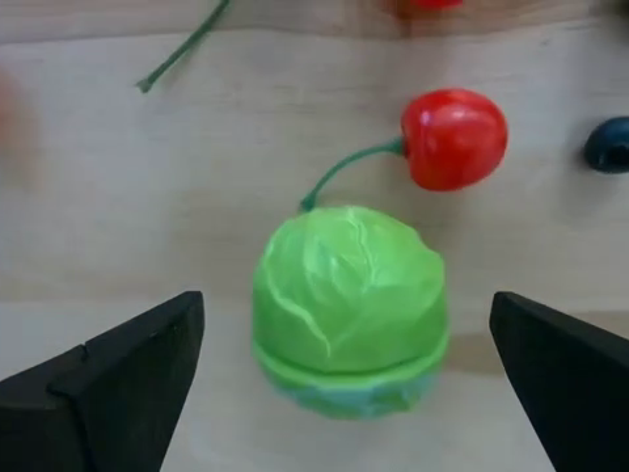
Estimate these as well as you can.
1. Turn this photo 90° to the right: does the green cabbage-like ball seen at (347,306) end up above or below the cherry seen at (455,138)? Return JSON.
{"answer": "above"}
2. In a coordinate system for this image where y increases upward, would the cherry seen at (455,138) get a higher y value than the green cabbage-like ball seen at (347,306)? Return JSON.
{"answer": "yes"}
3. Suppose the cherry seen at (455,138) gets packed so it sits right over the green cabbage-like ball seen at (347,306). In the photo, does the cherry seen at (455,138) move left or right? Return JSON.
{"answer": "left"}
